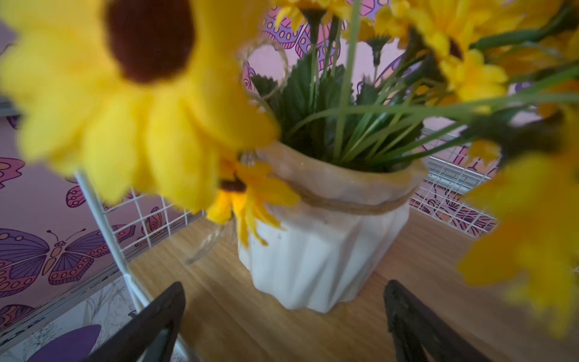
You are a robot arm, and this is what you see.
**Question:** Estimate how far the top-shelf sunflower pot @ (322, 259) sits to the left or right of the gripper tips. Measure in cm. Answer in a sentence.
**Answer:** It's 1.5 cm right.

